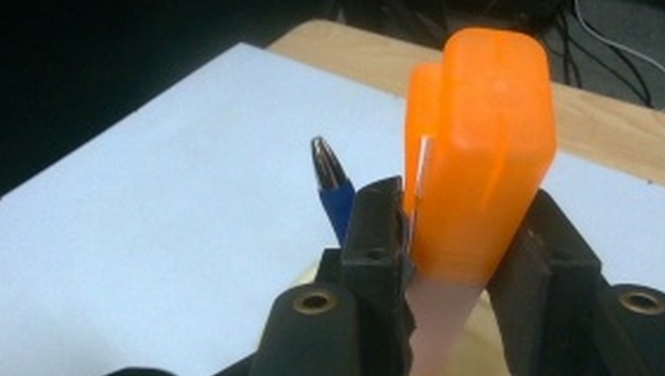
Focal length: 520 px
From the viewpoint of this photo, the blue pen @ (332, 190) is sixteen centimetres away.
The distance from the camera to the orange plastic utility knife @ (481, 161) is seven centimetres.
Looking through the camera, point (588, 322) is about seven centimetres away.
